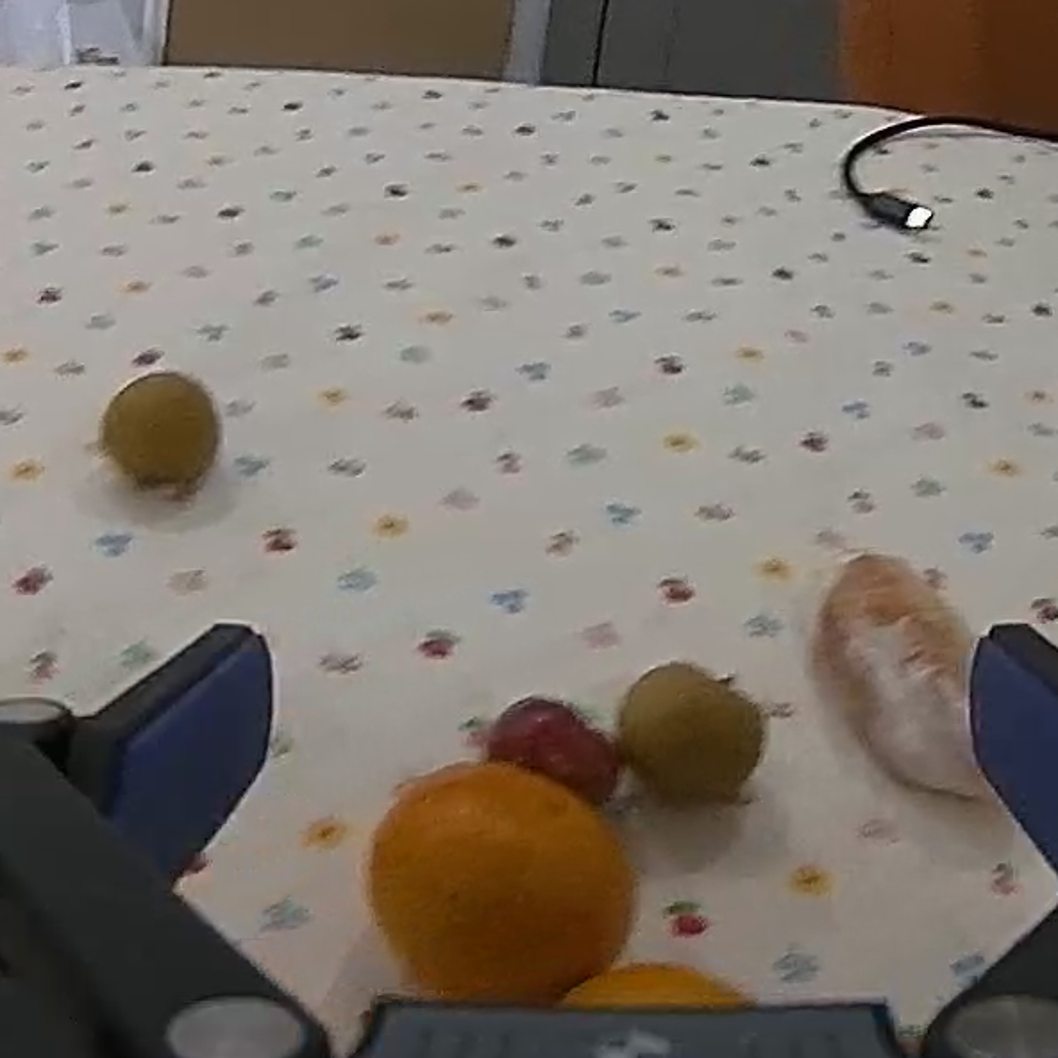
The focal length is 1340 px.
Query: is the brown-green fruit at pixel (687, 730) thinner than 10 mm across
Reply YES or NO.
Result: NO.
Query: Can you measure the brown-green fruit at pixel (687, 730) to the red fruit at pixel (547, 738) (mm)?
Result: ~27 mm.
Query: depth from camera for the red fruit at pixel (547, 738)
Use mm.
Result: ~229 mm.
